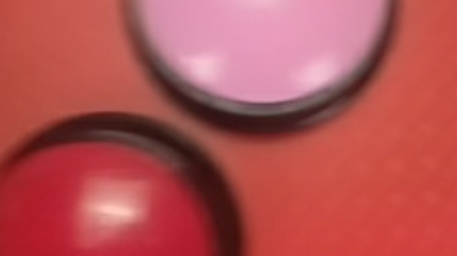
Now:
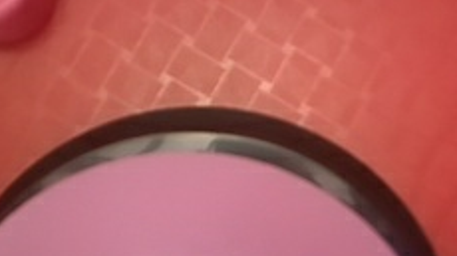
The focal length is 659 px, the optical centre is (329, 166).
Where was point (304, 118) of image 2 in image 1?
out of view
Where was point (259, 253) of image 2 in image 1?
out of view
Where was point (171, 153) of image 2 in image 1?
out of view
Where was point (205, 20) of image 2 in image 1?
out of view
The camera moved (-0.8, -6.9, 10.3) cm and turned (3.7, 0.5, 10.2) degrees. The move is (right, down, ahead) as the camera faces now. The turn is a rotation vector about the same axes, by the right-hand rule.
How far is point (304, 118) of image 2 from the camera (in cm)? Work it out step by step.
Same point in image 1: out of view, so can't triangulate
Depth by eye ≈ 11.8 cm
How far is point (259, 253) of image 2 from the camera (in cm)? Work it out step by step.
Same point in image 1: out of view, so can't triangulate
Depth by eye ≈ 8.5 cm
